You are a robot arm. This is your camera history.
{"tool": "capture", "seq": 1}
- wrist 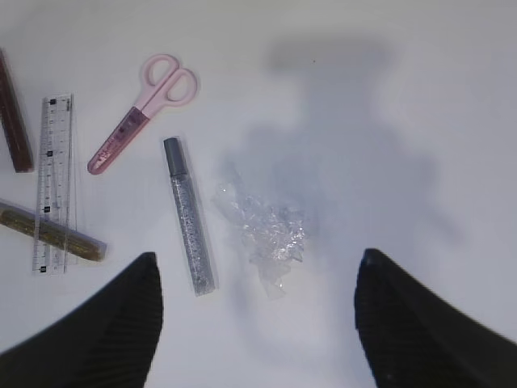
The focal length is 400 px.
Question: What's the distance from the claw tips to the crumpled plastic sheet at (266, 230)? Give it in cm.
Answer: 19.7

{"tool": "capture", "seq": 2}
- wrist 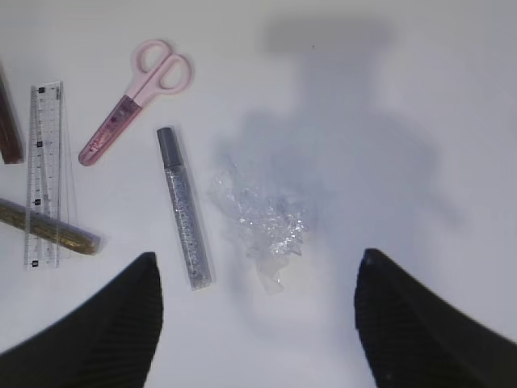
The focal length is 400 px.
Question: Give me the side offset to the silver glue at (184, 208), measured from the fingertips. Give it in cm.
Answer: left: 5.3

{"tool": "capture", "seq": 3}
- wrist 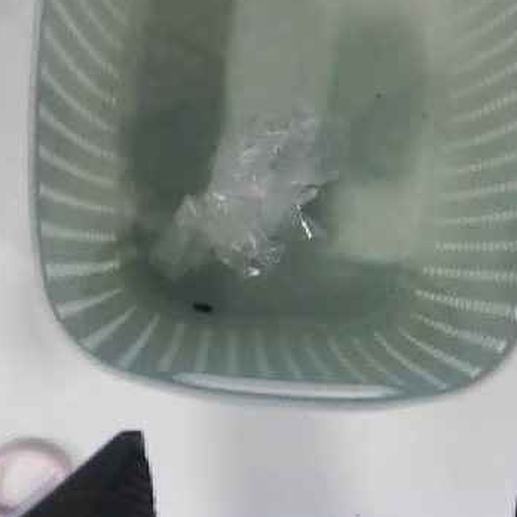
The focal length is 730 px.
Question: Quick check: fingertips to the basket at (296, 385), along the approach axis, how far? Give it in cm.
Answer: 10.2

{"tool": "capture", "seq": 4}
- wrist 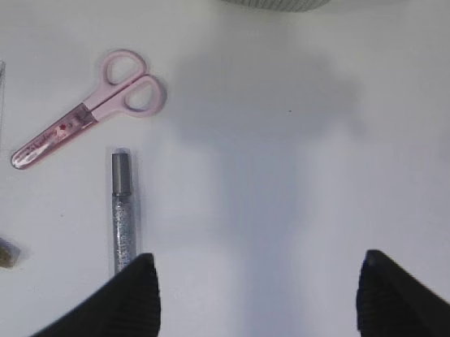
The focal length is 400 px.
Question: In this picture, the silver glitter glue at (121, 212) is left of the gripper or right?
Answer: left

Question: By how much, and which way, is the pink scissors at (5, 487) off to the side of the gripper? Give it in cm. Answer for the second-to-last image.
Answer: left: 12.4

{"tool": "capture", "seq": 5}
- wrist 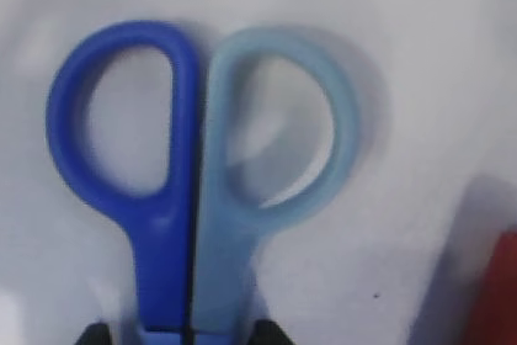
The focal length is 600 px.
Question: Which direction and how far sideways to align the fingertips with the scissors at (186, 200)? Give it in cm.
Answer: right: 0.2

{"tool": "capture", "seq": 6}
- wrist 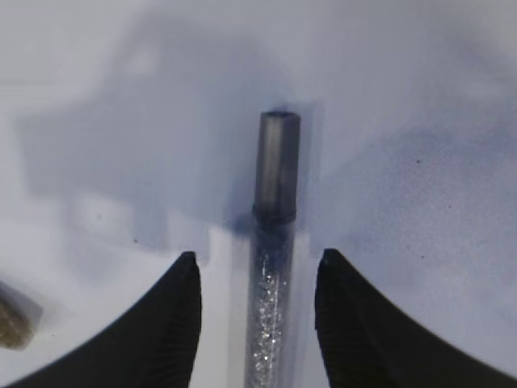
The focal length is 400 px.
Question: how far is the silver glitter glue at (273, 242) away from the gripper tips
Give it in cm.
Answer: 0.8

